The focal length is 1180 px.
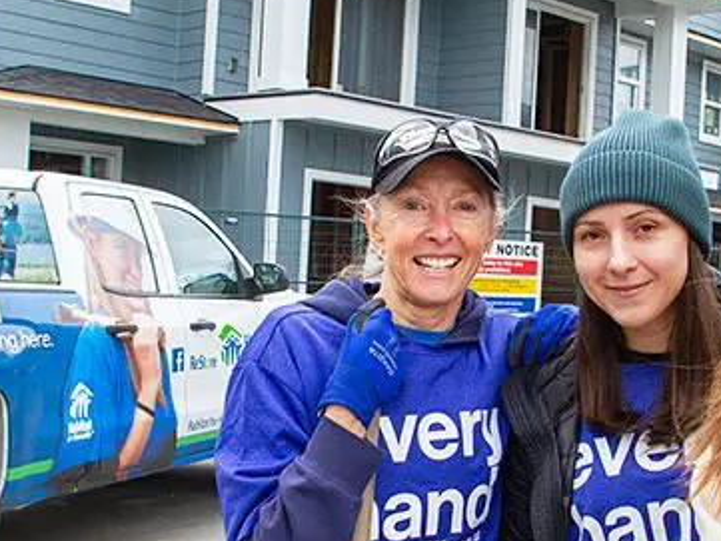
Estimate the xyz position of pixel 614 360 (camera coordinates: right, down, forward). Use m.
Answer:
(0.43, 0.15, 1.99)

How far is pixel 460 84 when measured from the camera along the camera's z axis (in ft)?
54.2

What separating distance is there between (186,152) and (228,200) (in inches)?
41.7

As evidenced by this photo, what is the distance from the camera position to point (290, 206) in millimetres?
13782

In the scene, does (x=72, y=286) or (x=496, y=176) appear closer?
(x=496, y=176)

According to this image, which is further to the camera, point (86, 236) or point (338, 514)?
point (86, 236)

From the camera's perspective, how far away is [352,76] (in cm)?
1602

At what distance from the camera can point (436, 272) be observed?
2.05 metres

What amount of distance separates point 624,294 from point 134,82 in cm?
1315

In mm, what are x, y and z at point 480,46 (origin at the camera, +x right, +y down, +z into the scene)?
(1640, -3032, 16154)

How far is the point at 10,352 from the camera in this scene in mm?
5295

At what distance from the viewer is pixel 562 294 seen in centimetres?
1472

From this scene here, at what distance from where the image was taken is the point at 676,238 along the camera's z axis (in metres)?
1.98

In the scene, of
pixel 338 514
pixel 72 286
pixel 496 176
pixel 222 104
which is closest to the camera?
pixel 338 514

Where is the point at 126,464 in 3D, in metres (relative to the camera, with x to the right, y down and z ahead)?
(-1.20, 1.00, 6.16)

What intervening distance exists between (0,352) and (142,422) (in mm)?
1161

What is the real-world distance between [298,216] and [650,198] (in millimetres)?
10971

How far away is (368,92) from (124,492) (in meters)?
9.17

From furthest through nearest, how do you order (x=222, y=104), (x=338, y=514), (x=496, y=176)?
(x=222, y=104) → (x=496, y=176) → (x=338, y=514)

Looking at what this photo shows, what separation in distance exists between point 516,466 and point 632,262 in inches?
15.8

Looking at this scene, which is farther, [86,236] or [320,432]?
[86,236]

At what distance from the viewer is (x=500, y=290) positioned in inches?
331

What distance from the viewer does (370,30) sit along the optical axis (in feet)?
52.9
